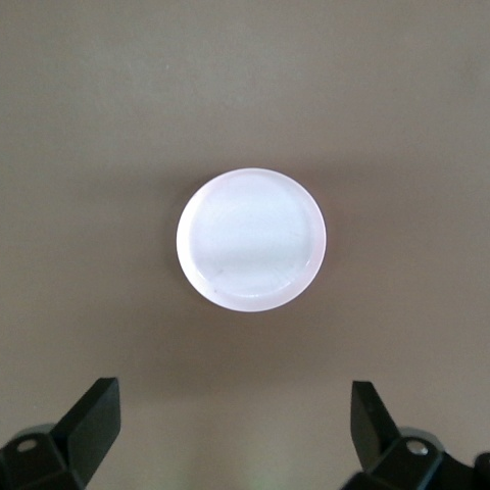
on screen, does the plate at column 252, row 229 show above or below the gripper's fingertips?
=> above
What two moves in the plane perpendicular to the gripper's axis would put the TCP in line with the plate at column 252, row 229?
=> left 0.001 m; up 0.042 m
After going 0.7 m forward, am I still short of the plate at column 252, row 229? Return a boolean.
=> false
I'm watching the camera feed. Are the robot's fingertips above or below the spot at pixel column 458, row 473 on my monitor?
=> above
